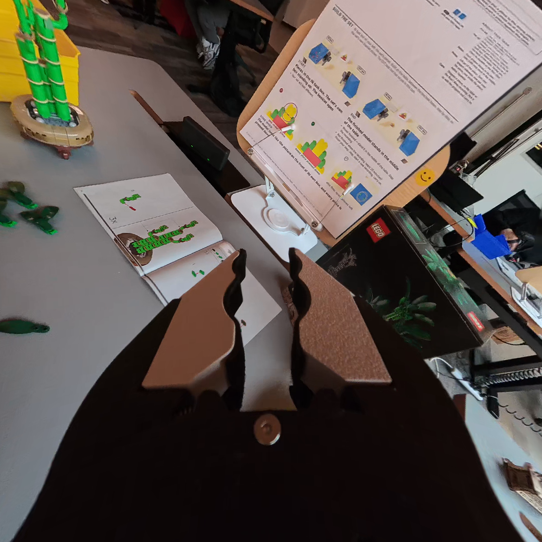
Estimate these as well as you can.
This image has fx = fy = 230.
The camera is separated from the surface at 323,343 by three inches.
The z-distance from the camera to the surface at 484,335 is ten inches.
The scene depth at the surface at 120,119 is twenty inches.
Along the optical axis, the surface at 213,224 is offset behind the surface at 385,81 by five inches.
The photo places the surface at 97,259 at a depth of fourteen inches.
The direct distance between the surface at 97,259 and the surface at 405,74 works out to twenty-one inches.
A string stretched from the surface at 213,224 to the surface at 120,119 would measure thirteen inches.
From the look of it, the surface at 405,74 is thirteen inches from the camera.
